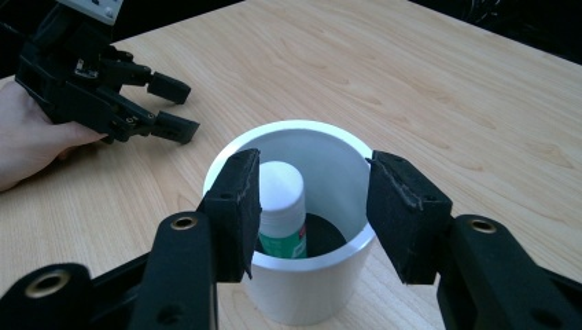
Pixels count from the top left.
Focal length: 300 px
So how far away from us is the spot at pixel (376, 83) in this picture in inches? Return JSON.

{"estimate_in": 13.7}

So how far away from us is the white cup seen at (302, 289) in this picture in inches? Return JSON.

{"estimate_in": 5.2}

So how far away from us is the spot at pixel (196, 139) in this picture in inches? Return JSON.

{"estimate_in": 11.8}

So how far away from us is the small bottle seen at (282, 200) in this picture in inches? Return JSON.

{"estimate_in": 4.7}

